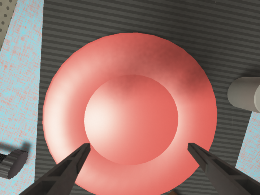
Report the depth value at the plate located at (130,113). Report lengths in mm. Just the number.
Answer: 207
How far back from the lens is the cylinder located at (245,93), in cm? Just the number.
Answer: 18.2
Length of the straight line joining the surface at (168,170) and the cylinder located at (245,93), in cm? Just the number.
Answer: 16.4
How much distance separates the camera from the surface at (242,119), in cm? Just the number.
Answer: 22.3
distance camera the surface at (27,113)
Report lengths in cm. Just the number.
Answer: 20.4
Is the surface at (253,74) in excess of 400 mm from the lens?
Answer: no
